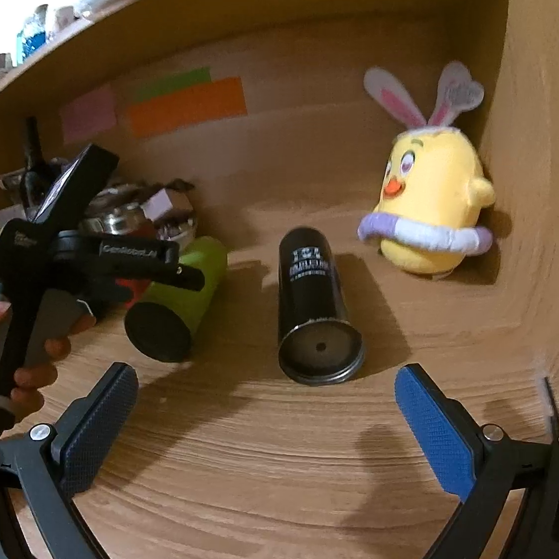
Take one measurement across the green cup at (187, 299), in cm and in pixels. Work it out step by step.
Actual size ≈ 5.8 cm
Edge pixels: (151, 284), (207, 308)
Size in the image = sqrt((207 - 151)^2 + (308 - 284)^2) = 61 px
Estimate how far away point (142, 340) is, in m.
0.261
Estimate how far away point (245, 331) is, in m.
0.300
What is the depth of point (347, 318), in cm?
20.5
